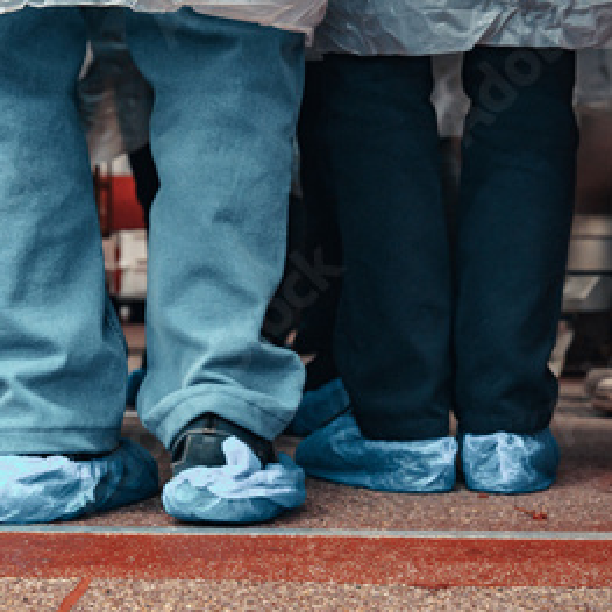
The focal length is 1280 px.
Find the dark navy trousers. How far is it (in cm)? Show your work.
Pixel: (438, 268)
Endpoints: (447, 431), (475, 50)
Size in pixels = √((475 - 447)² + (431 - 50)²) = 382 px
Actual size ≈ 49.1 cm
Distance = focal length · actual size / size in pixels = 1280 · 49.1 / 382 = 164.5 cm
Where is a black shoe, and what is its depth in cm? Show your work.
Pixel: (210, 443)
Endpoints: (173, 445), (271, 443)
Size in pixels = √((271 - 173)² + (445 - 443)²) = 98 px
Actual size ≈ 11.2 cm
Distance = focal length · actual size / size in pixels = 1280 · 11.2 / 98 = 146.3 cm
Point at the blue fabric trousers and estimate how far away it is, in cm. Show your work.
Pixel: (54, 226)
Endpoints: (105, 450), (119, 12)
Size in pixels = √((119 - 105)² + (450 - 12)²) = 438 px
Actual size ≈ 50.4 cm
Distance = focal length · actual size / size in pixels = 1280 · 50.4 / 438 = 147.3 cm
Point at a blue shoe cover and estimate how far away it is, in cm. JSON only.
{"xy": [61, 485], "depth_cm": 146.2}
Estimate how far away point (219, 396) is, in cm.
146.3
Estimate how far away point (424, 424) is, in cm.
164.9
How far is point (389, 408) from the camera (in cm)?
165.4
